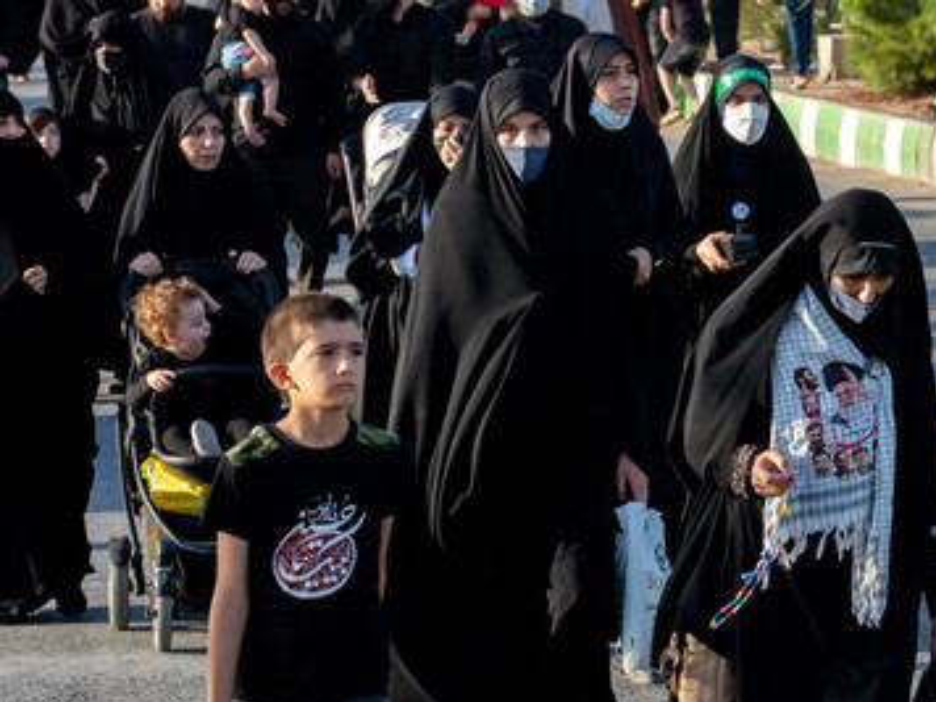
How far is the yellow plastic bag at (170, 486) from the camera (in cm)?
1567.4
